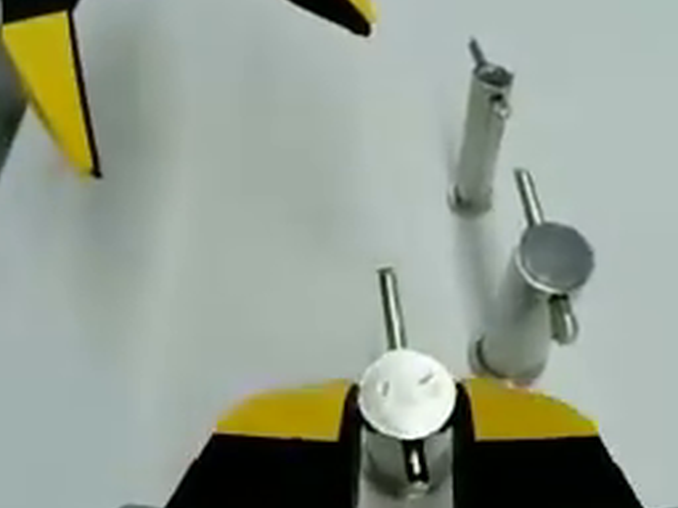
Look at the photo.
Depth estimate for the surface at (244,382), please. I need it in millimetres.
179
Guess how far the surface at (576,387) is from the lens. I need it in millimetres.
169
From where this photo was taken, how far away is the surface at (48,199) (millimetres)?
224
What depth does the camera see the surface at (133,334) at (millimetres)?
189
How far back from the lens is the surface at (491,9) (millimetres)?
279
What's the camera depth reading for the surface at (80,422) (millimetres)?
172
